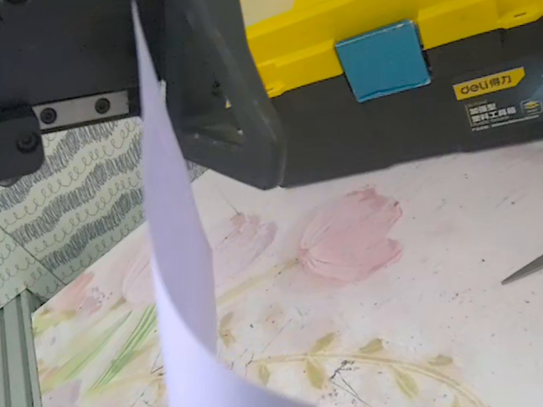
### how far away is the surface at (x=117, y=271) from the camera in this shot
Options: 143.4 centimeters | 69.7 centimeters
69.7 centimeters

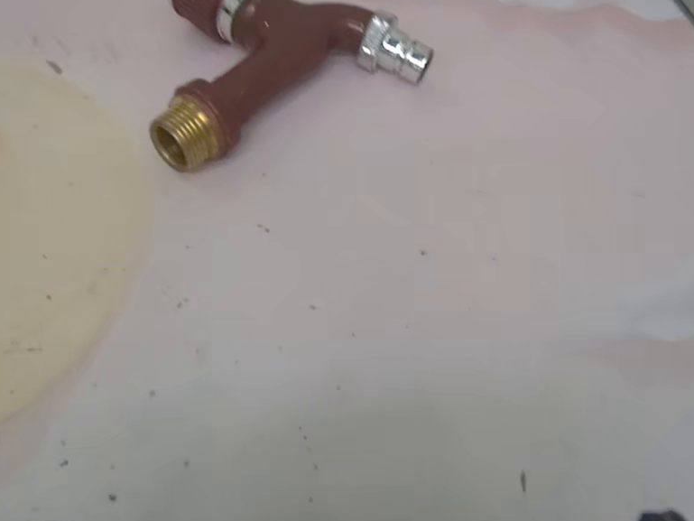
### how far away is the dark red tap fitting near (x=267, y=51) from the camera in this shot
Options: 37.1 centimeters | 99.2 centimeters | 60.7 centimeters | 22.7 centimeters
22.7 centimeters

